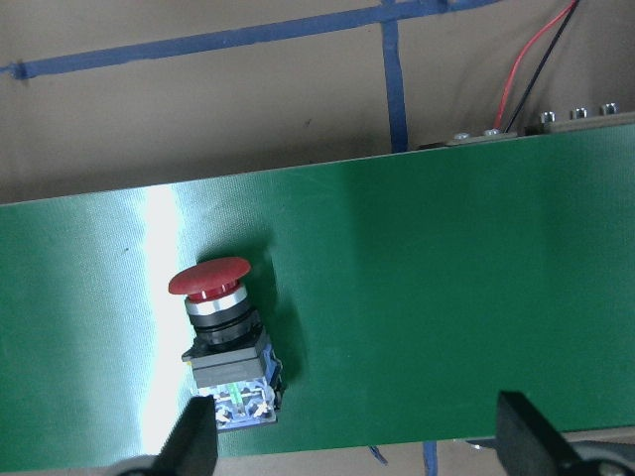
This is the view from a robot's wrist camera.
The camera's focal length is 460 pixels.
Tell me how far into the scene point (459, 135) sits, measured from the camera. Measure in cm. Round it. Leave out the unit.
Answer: 29
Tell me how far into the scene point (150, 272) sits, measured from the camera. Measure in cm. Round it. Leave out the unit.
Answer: 24
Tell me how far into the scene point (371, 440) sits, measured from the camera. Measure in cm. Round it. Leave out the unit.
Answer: 24
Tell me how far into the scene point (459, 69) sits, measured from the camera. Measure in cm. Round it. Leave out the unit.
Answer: 28
